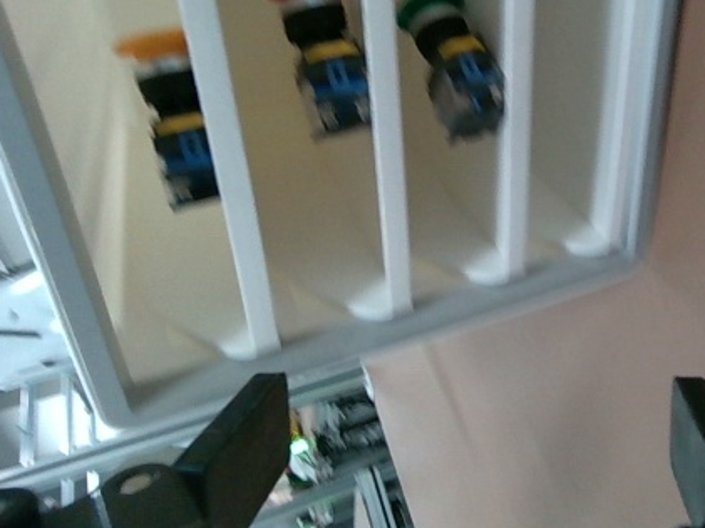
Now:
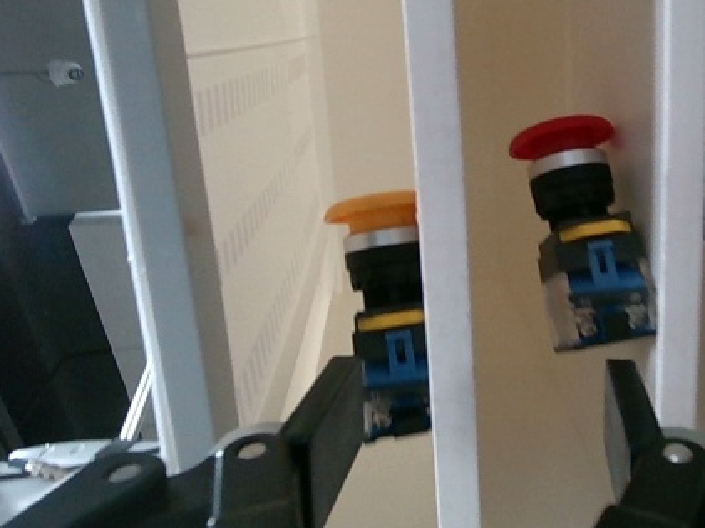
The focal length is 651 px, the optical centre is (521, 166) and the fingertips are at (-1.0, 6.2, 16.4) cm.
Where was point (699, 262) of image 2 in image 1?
[396, 78]
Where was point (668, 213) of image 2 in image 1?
[372, 46]
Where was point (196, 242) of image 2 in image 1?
[14, 69]
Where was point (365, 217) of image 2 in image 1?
[147, 48]
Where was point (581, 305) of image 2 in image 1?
[324, 106]
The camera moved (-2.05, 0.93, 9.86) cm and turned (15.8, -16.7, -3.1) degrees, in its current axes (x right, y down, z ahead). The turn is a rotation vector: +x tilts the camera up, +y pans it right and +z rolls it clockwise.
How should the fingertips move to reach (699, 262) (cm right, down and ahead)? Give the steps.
Match in image 1: (396, 78)
Lens distortion: small
Without the rotation = (396, 78) rotated by (-15.8, 16.7, 3.1) degrees = (589, 258)
Shift in x = 589 − 699 = -110 px
Pixels from centre = 589 − 521 = 68 px
Depth = (focal length × move right − pixels from centre × move ahead) / shift = (651 × (-2.05) − 68 × 9.86) / (-110) = (-1334.55 − 670.48) / (-110) = -2005.03 / (-110) = 18.2 cm
Right of the camera = (x − centre x) × depth / focal length = (699 − 521) × 18.2 / 651 = 5.0 cm
Down from the camera = (y − centre y) × depth / focal length = (262 − 166) × 18.2 / 651 = 2.7 cm
Offset = (right, down, depth) − fingertips = (5.0, 2.7, 18.2) − (-1.0, 6.2, 16.4) = (6.0, -3.5, 1.8) cm
Between the fingers? no
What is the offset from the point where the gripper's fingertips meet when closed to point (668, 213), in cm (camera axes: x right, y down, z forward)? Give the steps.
Match in image 1: (372, 46)
Lens distortion: small
Without the rotation = (372, 46) rotated by (-15.8, 16.7, 3.1) degrees = (568, 226)
Shift in x = 568 − 668 = -100 px
Pixels from centre = 568 − 521 = 47 px
Depth = (focal length × move right − pixels from centre × move ahead) / shift = (651 × (-2.05) − 47 × 9.86) / (-100) = (-1334.55 − 463.42) / (-100) = -1797.97 / (-100) = 18.0 cm
Right of the camera = (x − centre x) × depth / focal length = (668 − 521) × 18.0 / 651 = 4.1 cm
Down from the camera = (y − centre y) × depth / focal length = (213 − 166) × 18.0 / 651 = 1.3 cm
Offset = (right, down, depth) − fingertips = (4.1, 1.3, 18.0) − (-1.0, 6.2, 16.4) = (5.1, -4.9, 1.6) cm
Between the fingers? no
